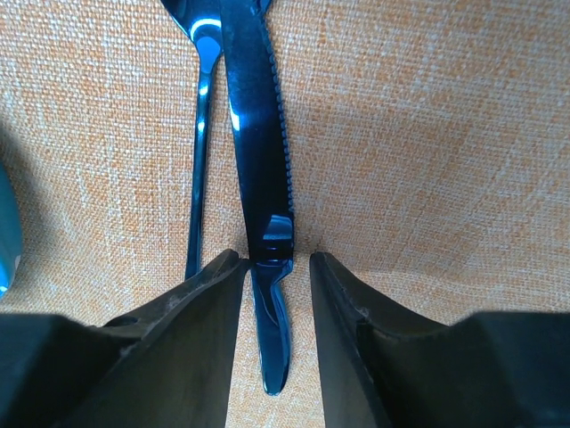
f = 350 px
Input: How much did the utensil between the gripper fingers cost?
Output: The photo can't show what the utensil cost, so I can't tell.
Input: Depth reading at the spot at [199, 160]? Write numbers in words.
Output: one hundred thirty-two millimetres
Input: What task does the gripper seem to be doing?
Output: It seems to be picking up or placing a piece of cutlery on a cloth-like surface.
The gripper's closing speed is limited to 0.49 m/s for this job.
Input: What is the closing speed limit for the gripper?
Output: 0.49 m/s
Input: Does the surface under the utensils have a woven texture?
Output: Yes, it does.
